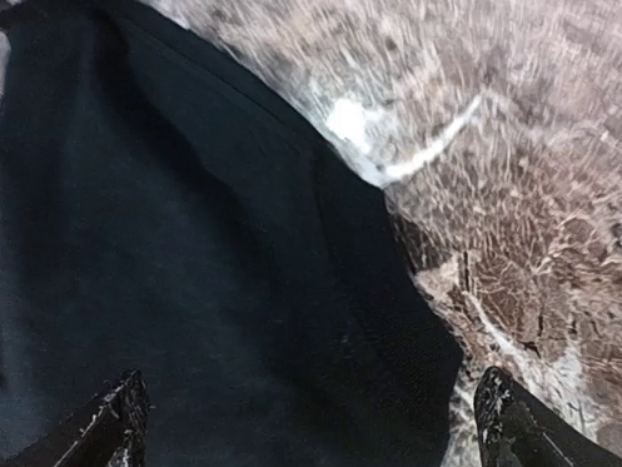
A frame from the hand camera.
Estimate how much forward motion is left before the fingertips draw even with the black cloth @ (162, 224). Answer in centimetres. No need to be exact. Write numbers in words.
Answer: Eight centimetres
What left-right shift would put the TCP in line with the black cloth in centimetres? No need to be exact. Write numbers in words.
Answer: Left by six centimetres
